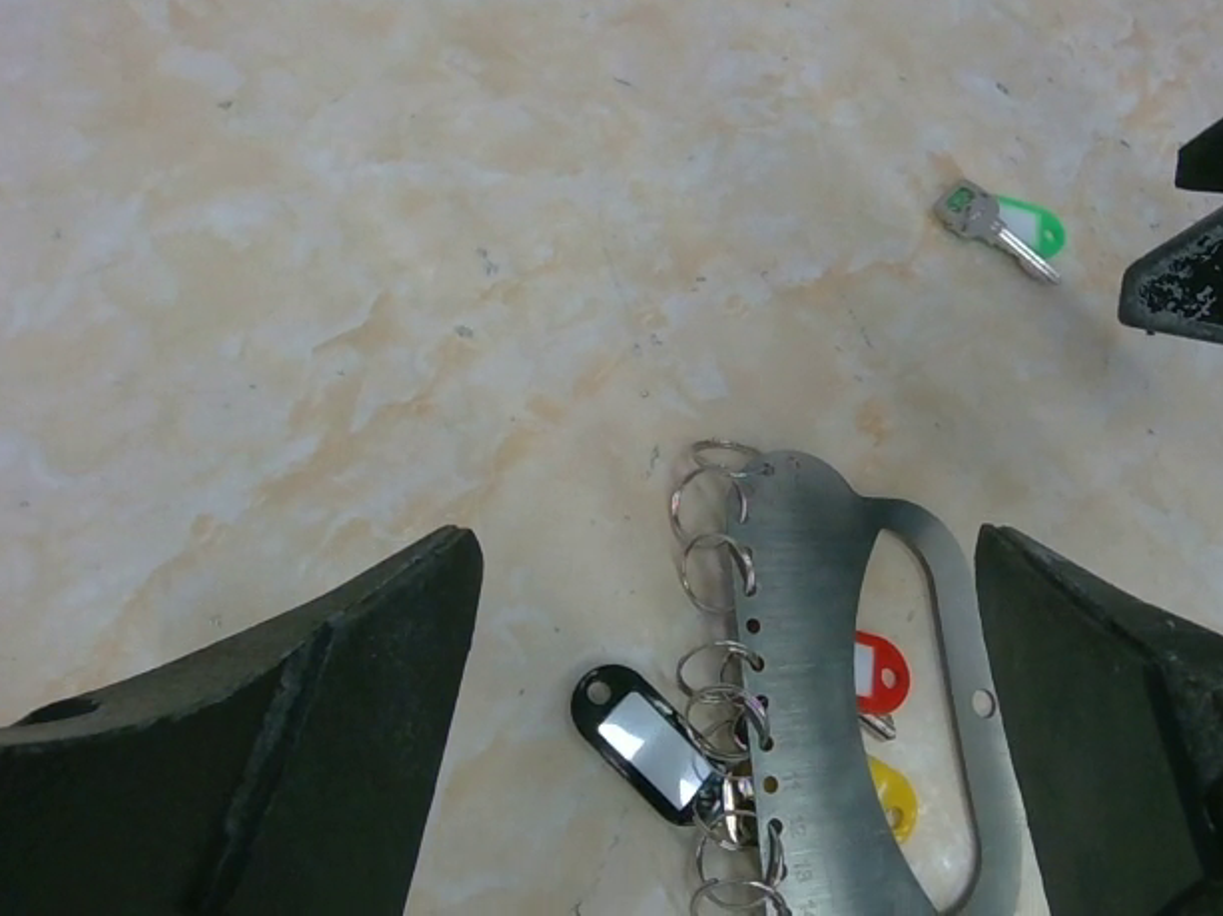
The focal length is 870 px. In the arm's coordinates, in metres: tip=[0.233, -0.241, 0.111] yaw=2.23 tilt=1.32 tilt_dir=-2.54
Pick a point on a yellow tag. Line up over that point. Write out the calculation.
Yellow tag: pixel (892, 799)
Spot straight below the gripper: (650, 659)
Offset right in the image ~ 0.067 m
Offset up in the image ~ -0.036 m
Image right, in the arm's axes = (cos(yaw), sin(yaw)) = (cos(2.23), sin(2.23)) = (-0.612, 0.790)
Image up, in the arm's axes = (-sin(yaw), cos(yaw)) = (-0.790, -0.612)
Move = offset right * image right + offset up * image up = 0.067 * (-0.612, 0.790) + (-0.036) * (-0.790, -0.612) = (-0.013, 0.075) m
Target = tip + move = (0.233, -0.241) + (-0.013, 0.075) = (0.220, -0.166) m
Length of the move = sqrt((-0.013)**2 + 0.075**2) = 0.076 m
Already lined up (within 0.02 m)? 0.076 >= 0.02, so no
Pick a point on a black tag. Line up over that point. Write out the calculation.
Black tag: pixel (651, 747)
Spot straight below the gripper: (650, 659)
Offset right in the image ~ 0.001 m
Offset up in the image ~ -0.023 m
Image right, in the arm's axes = (cos(yaw), sin(yaw)) = (cos(2.23), sin(2.23)) = (-0.612, 0.790)
Image up, in the arm's axes = (-sin(yaw), cos(yaw)) = (-0.790, -0.612)
Move = offset right * image right + offset up * image up = 0.001 * (-0.612, 0.790) + (-0.023) * (-0.790, -0.612) = (0.018, 0.015) m
Target = tip + move = (0.233, -0.241) + (0.018, 0.015) = (0.251, -0.226) m
Length of the move = sqrt(0.018**2 + 0.015**2) = 0.023 m
Already lined up (within 0.02 m)? 0.023 >= 0.02, so no
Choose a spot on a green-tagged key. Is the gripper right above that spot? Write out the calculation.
Green-tagged key: pixel (1006, 228)
Spot straight below the gripper: (650, 659)
Offset right in the image ~ 0.125 m
Offset up in the image ~ 0.161 m
Image right, in the arm's axes = (cos(yaw), sin(yaw)) = (cos(2.23), sin(2.23)) = (-0.612, 0.790)
Image up, in the arm's axes = (-sin(yaw), cos(yaw)) = (-0.790, -0.612)
Move = offset right * image right + offset up * image up = 0.125 * (-0.612, 0.790) + 0.161 * (-0.790, -0.612) = (-0.204, 0.000) m
Target = tip + move = (0.233, -0.241) + (-0.204, 0.000) = (0.029, -0.241) m
Length of the move = sqrt((-0.204)**2 + 0.000**2) = 0.204 m
Lined up (within 0.02 m)? 0.204 >= 0.02, so no
